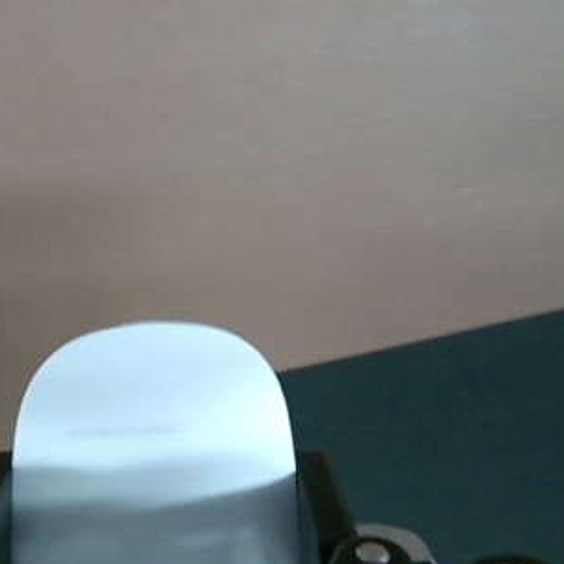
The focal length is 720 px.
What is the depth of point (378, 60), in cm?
33.8
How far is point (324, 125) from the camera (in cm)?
34.0
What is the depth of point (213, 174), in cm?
33.8
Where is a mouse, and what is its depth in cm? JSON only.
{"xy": [144, 464], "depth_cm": 14.0}
